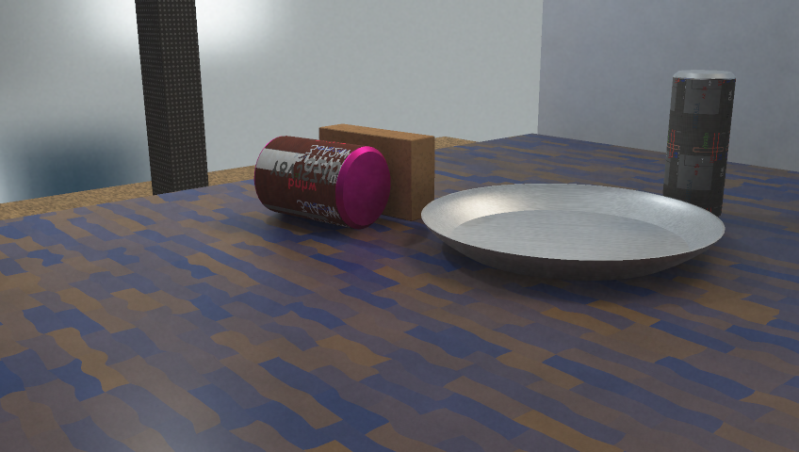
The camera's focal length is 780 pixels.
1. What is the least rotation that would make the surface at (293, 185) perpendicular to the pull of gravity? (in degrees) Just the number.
87
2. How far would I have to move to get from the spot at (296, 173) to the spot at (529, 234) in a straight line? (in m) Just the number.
0.211
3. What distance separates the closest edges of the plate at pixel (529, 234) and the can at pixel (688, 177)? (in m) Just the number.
0.016
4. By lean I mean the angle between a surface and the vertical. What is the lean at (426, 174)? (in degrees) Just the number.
0
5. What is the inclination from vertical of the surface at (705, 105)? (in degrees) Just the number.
0
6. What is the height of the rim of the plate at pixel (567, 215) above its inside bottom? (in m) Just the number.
0.020
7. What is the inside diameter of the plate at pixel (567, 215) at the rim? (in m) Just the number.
0.238
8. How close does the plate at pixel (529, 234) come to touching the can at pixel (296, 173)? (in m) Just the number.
0.045
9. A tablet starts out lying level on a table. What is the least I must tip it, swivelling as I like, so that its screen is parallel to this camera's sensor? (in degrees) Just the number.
74
